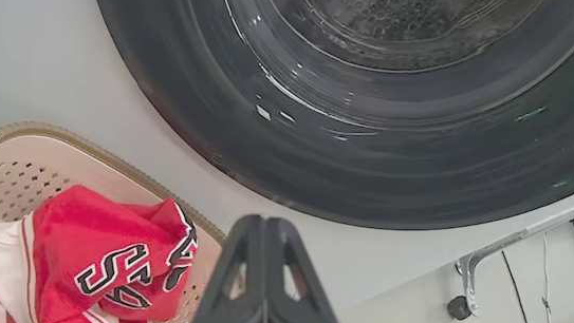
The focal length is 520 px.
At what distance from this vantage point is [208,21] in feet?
1.289

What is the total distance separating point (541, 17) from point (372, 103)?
147mm

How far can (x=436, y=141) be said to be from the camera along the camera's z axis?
0.426m

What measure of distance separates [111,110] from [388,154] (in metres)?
0.256

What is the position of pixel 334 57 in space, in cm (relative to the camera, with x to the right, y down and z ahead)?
(4.2, -9.1, 45.4)

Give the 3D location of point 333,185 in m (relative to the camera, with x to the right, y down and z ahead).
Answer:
(0.039, 0.020, 0.441)

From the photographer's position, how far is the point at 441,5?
1.386 ft

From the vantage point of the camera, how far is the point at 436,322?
1150 mm

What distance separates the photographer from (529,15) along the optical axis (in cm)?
41.1

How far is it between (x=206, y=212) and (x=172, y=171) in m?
0.059

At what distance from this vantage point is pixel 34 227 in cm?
40.3

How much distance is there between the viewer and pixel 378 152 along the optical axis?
430 mm

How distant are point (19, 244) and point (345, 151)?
26.9 centimetres

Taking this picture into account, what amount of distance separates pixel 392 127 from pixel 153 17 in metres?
0.211

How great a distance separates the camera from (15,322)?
39.1 centimetres

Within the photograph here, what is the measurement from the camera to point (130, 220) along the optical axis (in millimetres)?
414

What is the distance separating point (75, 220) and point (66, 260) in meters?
0.035

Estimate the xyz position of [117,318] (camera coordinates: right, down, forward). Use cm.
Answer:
(-15.4, 14.4, 47.8)
